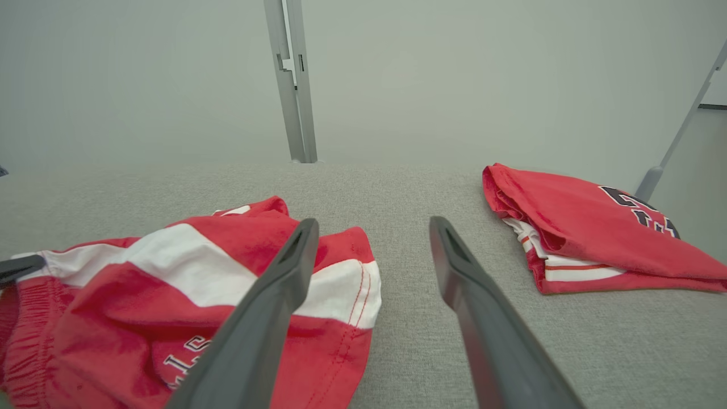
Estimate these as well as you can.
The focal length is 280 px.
distance camera the spot at [261, 76]
approximately 26.6 inches
What's the as-the-crow-flies distance from the spot at [339, 230] to the spot at [78, 382]?
approximately 8.3 inches
So how far is the spot at [354, 330] from the spot at [233, 71]?
approximately 28.2 inches
camera to the spot at [78, 382] longer than camera to the spot at [278, 176]?
no
What's the camera depth reading for the spot at [233, 71]?
approximately 26.4 inches
